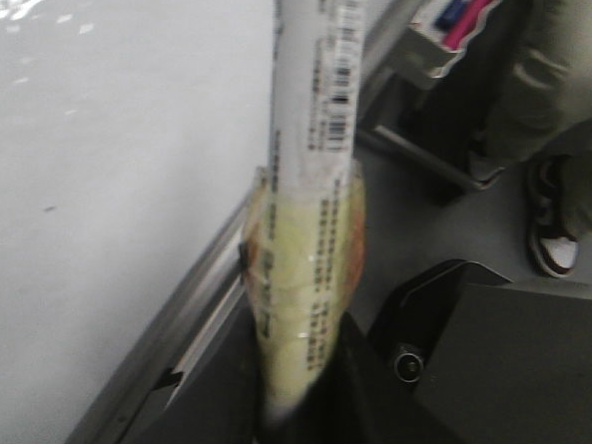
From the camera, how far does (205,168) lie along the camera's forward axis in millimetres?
225

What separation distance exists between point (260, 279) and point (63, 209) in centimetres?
12.4

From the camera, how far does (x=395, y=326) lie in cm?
93.9

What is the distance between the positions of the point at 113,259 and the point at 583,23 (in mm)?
676

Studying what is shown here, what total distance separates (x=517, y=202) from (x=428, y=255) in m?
0.27

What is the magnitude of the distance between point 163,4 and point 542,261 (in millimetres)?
1153

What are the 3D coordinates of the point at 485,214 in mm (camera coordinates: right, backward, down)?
(452, -1180, -19)

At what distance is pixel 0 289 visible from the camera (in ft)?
0.58

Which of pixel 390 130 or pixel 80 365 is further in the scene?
pixel 390 130

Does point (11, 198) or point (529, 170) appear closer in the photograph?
point (11, 198)

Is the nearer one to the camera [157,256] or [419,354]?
[157,256]

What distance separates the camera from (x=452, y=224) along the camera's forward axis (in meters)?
1.16

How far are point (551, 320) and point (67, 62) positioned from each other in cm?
65.4

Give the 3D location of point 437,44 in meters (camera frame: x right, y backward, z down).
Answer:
(0.133, -0.461, -0.167)

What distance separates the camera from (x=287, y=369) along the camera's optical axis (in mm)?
93

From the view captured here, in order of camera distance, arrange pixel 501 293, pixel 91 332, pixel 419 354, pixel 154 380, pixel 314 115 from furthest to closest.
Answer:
pixel 419 354 → pixel 501 293 → pixel 154 380 → pixel 91 332 → pixel 314 115

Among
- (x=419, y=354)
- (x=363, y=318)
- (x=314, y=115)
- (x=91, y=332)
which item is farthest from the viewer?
(x=363, y=318)

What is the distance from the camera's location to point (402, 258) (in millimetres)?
1130

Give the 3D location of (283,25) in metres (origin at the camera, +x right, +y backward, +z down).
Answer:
(-0.002, -0.078, -0.031)

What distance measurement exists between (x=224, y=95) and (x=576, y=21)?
60.8 centimetres

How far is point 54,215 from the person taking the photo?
0.601 ft

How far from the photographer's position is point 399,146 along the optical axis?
3.752ft

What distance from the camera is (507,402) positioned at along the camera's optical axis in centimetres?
62.9
